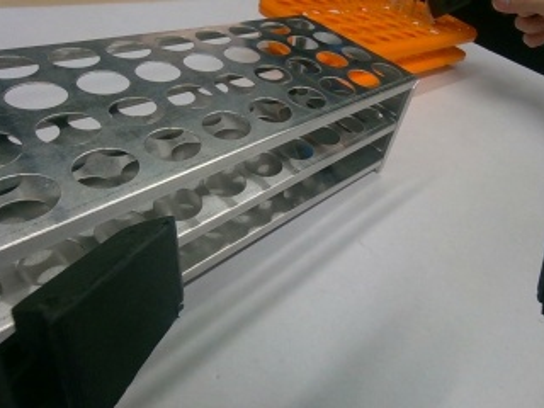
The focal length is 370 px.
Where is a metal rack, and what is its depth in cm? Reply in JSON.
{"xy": [213, 124], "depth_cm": 14.9}
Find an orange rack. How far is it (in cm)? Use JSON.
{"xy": [417, 41], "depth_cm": 36.0}
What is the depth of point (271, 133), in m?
0.149
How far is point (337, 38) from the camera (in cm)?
24.2
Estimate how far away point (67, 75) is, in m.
0.144
